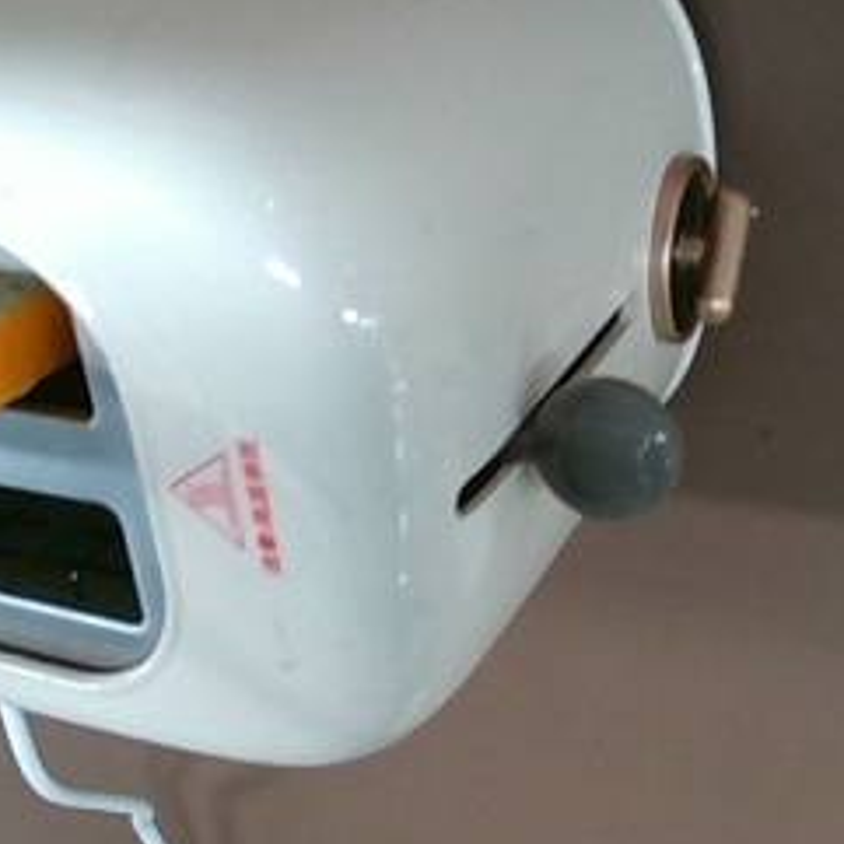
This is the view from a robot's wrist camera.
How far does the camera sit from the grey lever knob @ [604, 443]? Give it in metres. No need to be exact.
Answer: 0.21
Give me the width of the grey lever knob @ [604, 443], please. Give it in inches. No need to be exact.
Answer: 1
